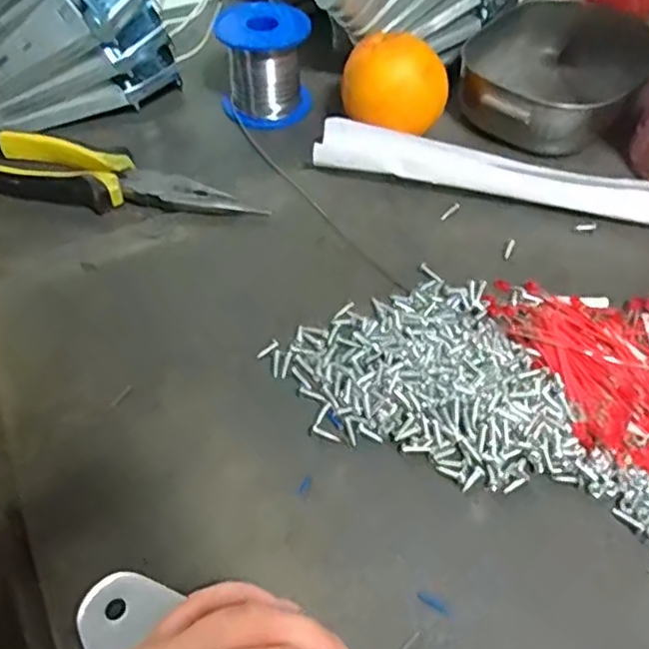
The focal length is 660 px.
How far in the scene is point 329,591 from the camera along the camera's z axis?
0.885 feet

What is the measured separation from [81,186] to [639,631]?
14.63 inches

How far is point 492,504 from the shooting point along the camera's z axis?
0.964ft

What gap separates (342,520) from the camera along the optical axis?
0.949 ft

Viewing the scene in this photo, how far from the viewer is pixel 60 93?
1.471ft

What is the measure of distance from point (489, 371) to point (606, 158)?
0.752ft

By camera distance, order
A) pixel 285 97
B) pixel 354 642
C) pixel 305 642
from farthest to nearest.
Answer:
pixel 285 97 > pixel 354 642 > pixel 305 642

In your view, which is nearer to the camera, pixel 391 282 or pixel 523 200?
pixel 391 282

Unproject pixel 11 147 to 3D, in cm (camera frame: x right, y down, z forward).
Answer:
(-20.2, -11.5, 42.8)

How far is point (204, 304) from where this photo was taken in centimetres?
36.6

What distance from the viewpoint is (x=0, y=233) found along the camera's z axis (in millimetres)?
399

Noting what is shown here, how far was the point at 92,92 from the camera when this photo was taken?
455 mm

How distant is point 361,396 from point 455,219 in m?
0.149

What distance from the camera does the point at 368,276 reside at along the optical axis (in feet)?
1.237

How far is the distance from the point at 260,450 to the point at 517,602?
0.422 ft

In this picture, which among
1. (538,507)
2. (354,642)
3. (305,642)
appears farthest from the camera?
(538,507)

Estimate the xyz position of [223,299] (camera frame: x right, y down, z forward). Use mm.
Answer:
(-56, -14, 367)

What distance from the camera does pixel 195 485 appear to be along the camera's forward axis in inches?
11.69

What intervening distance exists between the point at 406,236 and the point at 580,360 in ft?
0.424

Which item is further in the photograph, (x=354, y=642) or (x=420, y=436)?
(x=420, y=436)

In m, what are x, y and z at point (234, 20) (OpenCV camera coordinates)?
(-0.063, -0.212, 0.453)

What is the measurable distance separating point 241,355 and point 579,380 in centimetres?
17.0

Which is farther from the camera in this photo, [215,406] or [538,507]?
[215,406]
